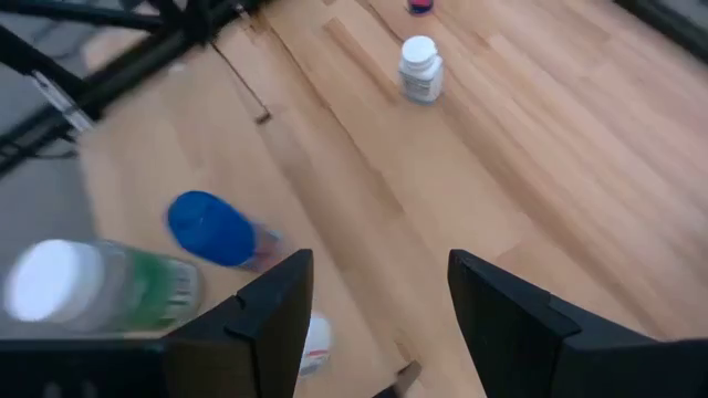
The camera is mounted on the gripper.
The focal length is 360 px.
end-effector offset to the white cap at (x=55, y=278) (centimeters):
18.8 left, 6.2 down, 8.7 forward
